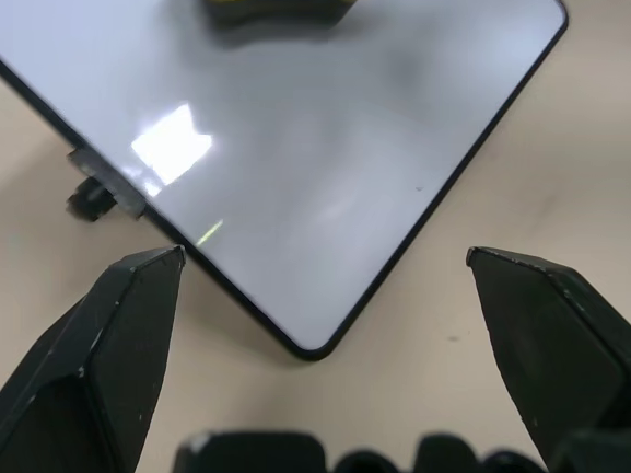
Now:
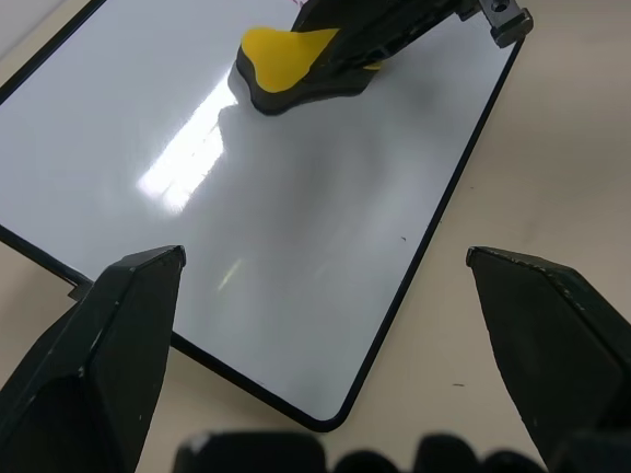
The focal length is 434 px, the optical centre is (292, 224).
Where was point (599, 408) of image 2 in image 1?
on the gripper
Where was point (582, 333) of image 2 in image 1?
on the gripper
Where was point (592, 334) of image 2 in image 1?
on the gripper
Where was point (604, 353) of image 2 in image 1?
on the gripper
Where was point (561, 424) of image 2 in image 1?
on the gripper
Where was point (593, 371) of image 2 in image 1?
on the gripper
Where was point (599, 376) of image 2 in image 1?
on the gripper
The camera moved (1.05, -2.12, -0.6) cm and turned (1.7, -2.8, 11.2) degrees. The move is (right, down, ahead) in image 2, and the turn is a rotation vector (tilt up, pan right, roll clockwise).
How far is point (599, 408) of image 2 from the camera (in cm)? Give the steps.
In image 1: it moves with the camera, so can't triangulate
Depth ~ 6.1 cm
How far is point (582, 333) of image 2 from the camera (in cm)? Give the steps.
In image 1: it moves with the camera, so can't triangulate
Depth ~ 6.8 cm
